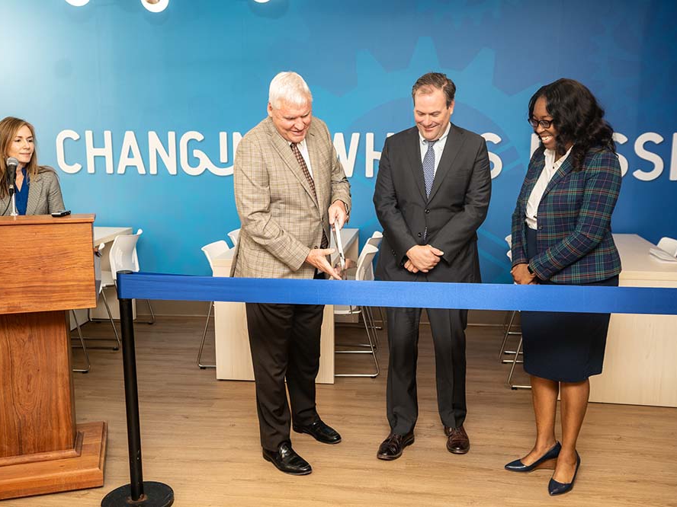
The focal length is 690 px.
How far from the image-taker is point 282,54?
5713 mm

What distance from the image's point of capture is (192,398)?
13.7 ft

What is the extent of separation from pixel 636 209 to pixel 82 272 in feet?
14.5

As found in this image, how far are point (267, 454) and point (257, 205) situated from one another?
4.02 feet

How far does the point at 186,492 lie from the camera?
302cm

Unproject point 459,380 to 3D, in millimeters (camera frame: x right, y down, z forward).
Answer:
(607, 638, 3449)

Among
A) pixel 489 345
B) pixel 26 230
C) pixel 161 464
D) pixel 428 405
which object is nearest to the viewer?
pixel 26 230

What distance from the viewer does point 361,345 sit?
17.3 feet

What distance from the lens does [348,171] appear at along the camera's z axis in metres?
5.81

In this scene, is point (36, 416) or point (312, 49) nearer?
point (36, 416)

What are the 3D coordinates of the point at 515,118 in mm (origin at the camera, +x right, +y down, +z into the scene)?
(1438, -1098, 5567)

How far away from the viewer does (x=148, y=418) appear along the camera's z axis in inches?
152

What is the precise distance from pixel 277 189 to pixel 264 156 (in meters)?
0.16

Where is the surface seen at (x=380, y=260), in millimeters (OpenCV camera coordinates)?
(210, 37, 3462)

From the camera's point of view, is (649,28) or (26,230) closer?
(26,230)

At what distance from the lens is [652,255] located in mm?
4350

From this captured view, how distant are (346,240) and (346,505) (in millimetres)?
2597

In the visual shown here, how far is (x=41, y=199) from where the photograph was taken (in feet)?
12.3

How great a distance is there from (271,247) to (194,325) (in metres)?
3.04

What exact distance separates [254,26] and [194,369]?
9.45 ft

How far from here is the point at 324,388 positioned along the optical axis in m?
4.36

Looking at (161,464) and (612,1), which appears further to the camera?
(612,1)

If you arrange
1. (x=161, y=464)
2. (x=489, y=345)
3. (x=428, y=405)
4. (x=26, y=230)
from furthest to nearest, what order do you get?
(x=489, y=345)
(x=428, y=405)
(x=161, y=464)
(x=26, y=230)
